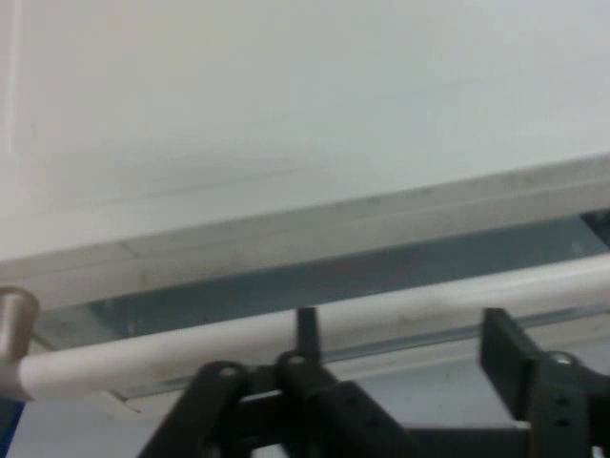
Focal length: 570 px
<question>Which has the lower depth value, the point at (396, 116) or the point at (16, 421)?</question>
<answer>The point at (396, 116)</answer>
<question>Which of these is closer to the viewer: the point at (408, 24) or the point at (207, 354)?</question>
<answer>The point at (207, 354)</answer>
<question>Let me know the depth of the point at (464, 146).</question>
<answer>0.268 metres</answer>
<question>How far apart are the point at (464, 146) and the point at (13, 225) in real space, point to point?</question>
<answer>0.208 metres</answer>
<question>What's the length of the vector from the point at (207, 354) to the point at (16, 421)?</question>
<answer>0.377 metres</answer>
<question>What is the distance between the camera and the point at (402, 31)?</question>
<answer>0.307 metres</answer>
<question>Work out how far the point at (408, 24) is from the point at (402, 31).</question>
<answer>0.006 metres</answer>
